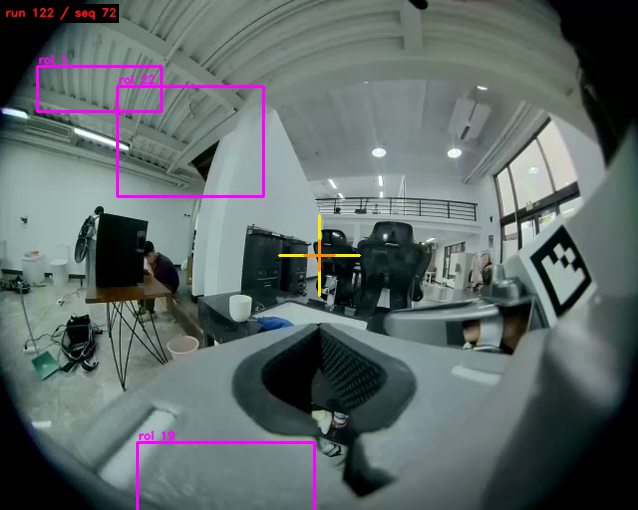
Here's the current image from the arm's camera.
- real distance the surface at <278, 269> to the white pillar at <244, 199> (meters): 0.97
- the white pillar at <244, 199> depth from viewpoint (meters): 1.15
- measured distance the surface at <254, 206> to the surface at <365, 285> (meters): 1.88
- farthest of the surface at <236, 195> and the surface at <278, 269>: surface at <278, 269>
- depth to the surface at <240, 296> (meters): 0.52
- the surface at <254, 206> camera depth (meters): 2.10
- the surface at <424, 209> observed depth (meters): 5.86
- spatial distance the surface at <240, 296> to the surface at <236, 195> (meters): 0.91
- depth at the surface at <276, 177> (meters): 2.64
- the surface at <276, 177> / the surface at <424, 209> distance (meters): 6.45
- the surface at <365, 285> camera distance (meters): 1.22
